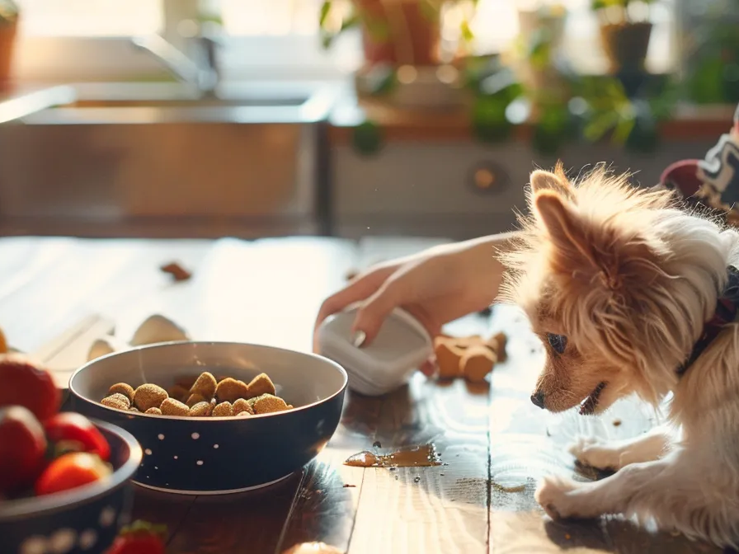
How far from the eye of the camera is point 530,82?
116 inches

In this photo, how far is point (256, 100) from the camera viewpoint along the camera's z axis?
10.7ft

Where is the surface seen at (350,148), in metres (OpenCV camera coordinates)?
(-0.04, -0.30, 2.66)

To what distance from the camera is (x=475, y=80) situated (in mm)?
2789

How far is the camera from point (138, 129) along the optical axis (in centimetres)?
269

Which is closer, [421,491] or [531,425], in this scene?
[421,491]

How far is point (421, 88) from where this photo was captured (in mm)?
2790

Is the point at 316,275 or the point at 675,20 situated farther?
the point at 675,20

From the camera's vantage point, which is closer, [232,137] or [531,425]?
[531,425]

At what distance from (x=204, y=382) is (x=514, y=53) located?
2.19 m

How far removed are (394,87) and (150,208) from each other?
0.67 metres

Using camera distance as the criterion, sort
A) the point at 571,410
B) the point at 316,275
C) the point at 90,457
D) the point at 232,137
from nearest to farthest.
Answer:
the point at 90,457
the point at 571,410
the point at 316,275
the point at 232,137

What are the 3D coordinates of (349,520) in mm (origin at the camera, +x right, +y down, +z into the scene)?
(-16, 192, 904)

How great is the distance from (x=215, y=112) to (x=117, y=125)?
20.3 inches

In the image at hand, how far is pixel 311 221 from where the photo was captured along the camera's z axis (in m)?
2.70

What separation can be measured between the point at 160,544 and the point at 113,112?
2495 mm

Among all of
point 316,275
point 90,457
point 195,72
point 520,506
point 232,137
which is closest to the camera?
point 90,457

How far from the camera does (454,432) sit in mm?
1109

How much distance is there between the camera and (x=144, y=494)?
0.94 m

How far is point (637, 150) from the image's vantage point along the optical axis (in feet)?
8.40

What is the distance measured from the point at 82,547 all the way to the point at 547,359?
1.79 feet

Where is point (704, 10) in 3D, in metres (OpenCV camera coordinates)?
(0.86, -0.69, 2.91)

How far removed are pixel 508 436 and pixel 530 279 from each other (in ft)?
0.51
